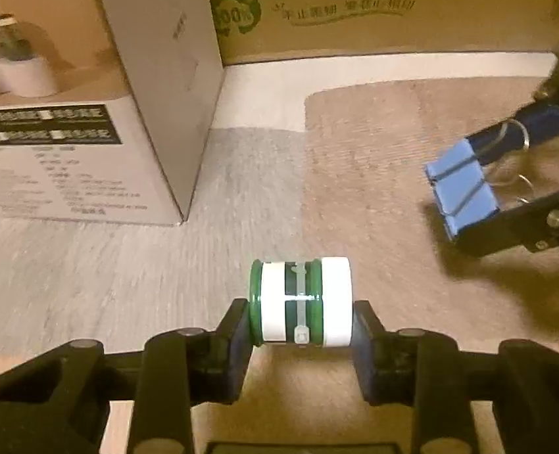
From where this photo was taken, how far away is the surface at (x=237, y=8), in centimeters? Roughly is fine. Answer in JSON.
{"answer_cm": 30}
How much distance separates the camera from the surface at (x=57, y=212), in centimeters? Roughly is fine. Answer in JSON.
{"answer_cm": 26}
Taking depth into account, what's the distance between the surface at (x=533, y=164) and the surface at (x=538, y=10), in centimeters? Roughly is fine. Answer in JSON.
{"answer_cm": 12}
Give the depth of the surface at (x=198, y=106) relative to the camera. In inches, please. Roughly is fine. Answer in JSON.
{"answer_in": 11}
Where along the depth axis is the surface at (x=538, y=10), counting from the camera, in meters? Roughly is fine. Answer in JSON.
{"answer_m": 0.29}
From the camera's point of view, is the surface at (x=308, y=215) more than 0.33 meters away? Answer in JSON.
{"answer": false}
